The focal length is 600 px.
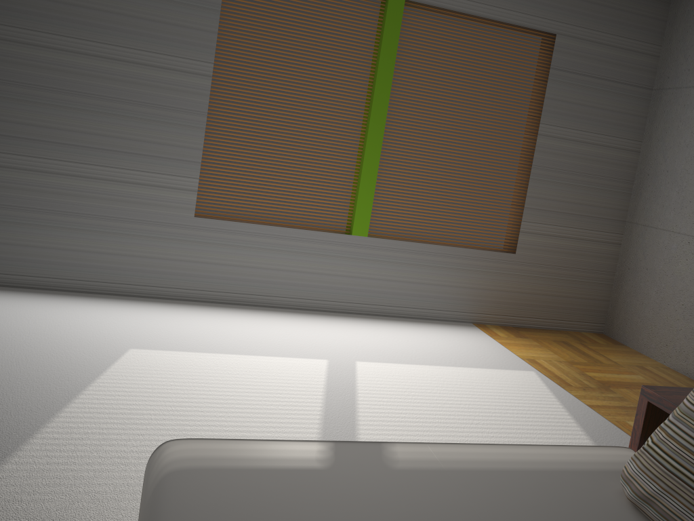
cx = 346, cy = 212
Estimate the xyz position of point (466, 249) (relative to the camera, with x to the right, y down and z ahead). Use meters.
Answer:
(1.04, 0.33, 5.22)

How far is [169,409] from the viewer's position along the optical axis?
2.88m

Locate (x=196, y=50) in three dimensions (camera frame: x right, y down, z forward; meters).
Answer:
(-1.11, -1.20, 4.43)

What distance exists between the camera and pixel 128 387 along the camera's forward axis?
3048 mm

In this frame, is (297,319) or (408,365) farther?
(297,319)

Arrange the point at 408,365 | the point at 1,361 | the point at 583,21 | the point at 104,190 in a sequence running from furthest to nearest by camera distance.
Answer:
1. the point at 583,21
2. the point at 104,190
3. the point at 408,365
4. the point at 1,361

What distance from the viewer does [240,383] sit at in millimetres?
3299

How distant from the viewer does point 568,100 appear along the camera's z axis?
526 centimetres

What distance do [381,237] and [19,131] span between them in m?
2.92

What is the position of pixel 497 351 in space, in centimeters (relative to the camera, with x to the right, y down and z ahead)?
(117, 107, 463)

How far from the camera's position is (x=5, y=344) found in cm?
333

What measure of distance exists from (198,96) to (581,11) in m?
3.32

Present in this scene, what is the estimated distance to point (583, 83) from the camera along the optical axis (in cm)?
527

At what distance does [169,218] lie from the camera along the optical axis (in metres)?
4.55

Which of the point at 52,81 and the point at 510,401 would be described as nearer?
the point at 510,401

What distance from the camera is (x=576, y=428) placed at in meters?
3.40

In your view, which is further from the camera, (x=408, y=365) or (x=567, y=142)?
(x=567, y=142)

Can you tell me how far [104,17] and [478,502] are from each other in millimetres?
4010

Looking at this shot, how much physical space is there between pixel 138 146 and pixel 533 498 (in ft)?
12.1

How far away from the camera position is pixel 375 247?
16.4 ft

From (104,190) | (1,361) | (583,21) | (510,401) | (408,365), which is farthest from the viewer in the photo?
(583,21)

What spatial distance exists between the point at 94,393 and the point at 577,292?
14.0 feet

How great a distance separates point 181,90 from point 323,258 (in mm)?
1708
